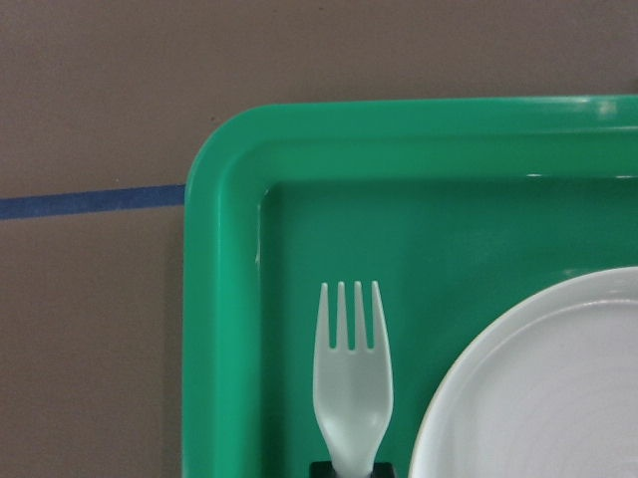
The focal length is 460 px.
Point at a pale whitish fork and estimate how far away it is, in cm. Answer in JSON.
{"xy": [351, 378], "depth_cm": 15.8}
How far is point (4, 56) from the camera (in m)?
0.230
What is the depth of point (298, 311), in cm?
20.4
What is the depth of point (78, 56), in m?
0.227
